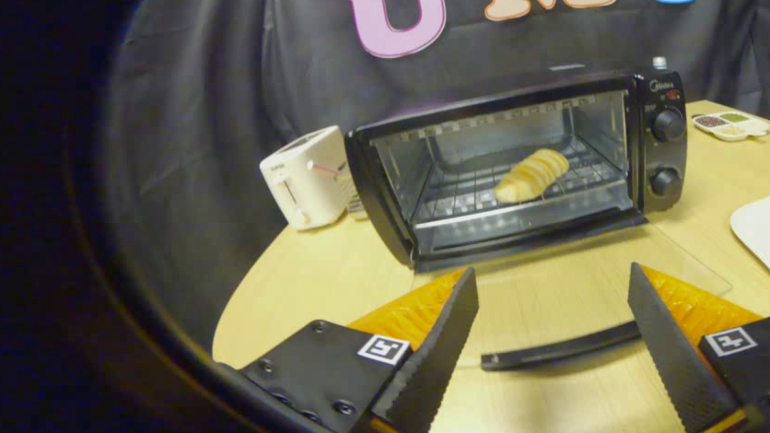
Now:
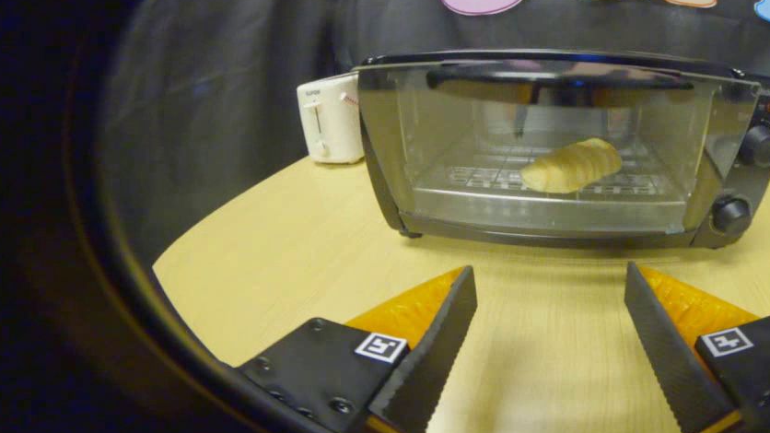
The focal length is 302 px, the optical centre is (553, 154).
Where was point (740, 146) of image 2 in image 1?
[653, 130]
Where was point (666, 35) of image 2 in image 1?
[577, 37]
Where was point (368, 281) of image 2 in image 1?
hidden
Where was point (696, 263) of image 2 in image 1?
[651, 225]
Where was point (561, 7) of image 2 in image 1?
[477, 33]
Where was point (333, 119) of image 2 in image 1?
[305, 187]
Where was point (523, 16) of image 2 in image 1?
[444, 48]
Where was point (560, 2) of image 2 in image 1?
[476, 28]
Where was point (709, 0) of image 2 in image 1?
out of view
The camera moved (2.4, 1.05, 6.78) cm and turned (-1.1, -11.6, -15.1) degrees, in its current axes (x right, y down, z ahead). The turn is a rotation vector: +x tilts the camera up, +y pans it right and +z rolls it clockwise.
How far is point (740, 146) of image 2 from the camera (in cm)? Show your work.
Match in image 1: (653, 130)
Lens distortion: too large to triangulate
Depth by eye ≈ 20.0 cm
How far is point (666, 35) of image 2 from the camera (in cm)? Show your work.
Match in image 1: (577, 37)
Lens distortion: too large to triangulate
Depth by eye ≈ 63.7 cm
